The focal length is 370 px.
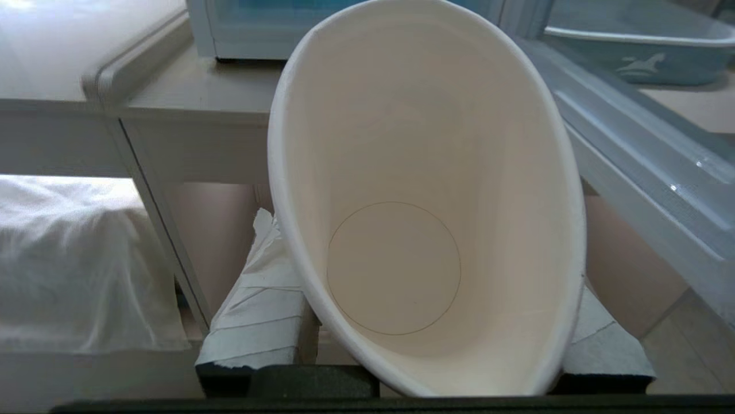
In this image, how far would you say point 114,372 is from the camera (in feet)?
2.600

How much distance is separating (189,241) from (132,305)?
249 millimetres

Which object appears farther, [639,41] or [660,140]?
[639,41]

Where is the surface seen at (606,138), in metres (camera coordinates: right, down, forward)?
(0.174, -0.050, 0.274)

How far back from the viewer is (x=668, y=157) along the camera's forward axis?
0.234 meters

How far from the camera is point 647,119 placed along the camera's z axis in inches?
10.15

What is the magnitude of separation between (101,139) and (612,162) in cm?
49.8

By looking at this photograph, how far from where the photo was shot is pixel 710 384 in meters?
1.133

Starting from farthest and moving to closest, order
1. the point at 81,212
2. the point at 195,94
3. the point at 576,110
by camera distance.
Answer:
the point at 81,212
the point at 195,94
the point at 576,110

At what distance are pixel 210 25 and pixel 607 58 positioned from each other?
1.625 ft

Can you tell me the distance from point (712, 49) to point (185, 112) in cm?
65.0

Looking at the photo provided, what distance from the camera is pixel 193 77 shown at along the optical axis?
17.13 inches

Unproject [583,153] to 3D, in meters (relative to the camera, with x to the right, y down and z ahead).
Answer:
(0.168, -0.041, 0.291)

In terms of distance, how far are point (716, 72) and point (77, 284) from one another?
108.2cm

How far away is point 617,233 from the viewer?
0.788 metres

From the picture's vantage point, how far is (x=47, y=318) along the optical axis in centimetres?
70.9

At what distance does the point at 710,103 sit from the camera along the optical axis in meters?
0.473

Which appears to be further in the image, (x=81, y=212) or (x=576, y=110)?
(x=81, y=212)

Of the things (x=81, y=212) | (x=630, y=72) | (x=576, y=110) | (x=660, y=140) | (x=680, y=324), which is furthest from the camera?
(x=680, y=324)

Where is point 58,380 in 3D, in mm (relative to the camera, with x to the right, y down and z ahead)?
(-686, 384, 812)

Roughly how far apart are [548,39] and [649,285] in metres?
0.575

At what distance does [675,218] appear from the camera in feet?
0.718

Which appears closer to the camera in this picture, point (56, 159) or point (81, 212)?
point (56, 159)
